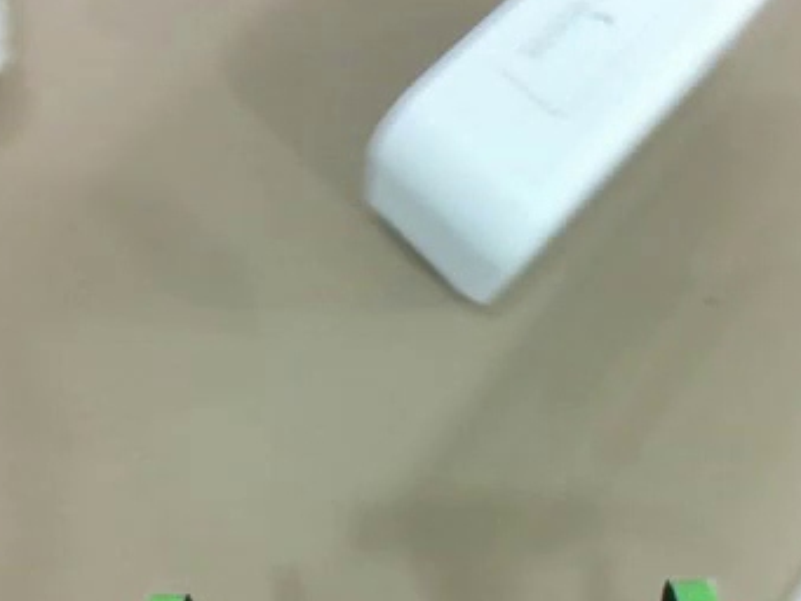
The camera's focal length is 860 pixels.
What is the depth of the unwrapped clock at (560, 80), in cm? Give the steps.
True size ≈ 5.1 cm
Opposite edges: (491, 17), (635, 149)
Size in the image = √((635 - 491)² + (149 - 17)²) = 195 px
Depth = focal length × true size / size in the image = 860 × 5.1 / 195 = 22.5 cm
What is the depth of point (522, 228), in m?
0.208
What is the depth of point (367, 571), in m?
0.260
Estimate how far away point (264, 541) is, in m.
0.257
